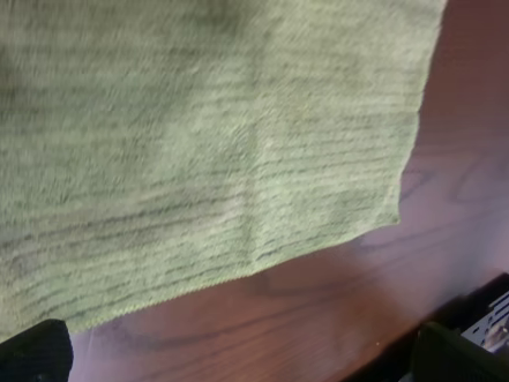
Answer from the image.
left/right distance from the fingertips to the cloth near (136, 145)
Something like 4.6 cm left.
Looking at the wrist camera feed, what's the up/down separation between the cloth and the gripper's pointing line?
Nudge it 2.2 cm up.
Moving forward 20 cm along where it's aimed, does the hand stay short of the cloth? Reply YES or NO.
NO.
